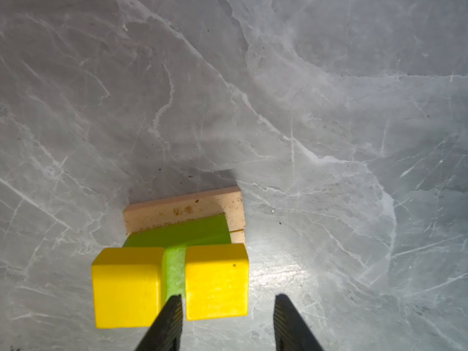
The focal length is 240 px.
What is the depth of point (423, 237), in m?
0.190
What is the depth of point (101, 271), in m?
0.103
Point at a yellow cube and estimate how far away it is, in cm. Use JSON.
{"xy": [217, 263], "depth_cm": 10.7}
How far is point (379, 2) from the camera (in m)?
0.152
